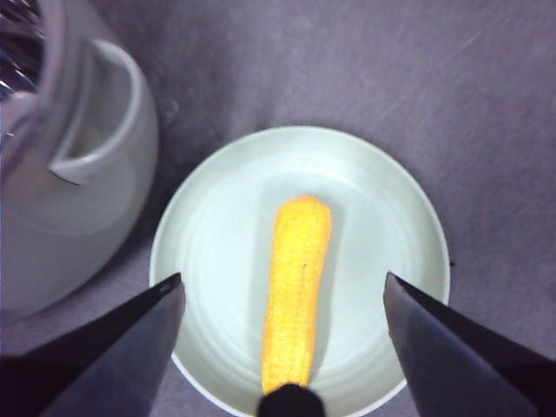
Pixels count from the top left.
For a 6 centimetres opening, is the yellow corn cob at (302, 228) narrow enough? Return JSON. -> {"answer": true}
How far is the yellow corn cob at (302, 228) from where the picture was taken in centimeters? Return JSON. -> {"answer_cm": 25.6}
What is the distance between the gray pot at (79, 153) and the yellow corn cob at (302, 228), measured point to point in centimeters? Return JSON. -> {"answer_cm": 13.5}
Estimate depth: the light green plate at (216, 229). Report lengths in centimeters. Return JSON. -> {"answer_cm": 29.6}
